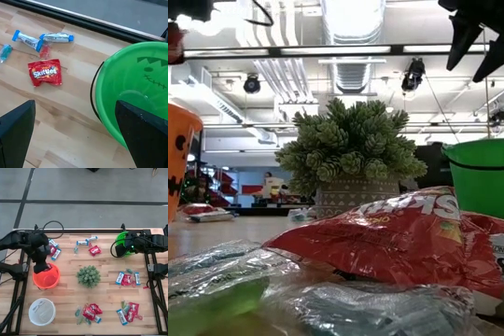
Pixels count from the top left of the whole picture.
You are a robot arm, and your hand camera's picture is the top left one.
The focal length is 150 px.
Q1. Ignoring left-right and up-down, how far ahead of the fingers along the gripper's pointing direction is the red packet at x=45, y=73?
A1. 26.2cm

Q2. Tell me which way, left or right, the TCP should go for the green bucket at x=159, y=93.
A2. Right

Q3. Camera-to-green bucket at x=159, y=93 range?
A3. 30.7cm

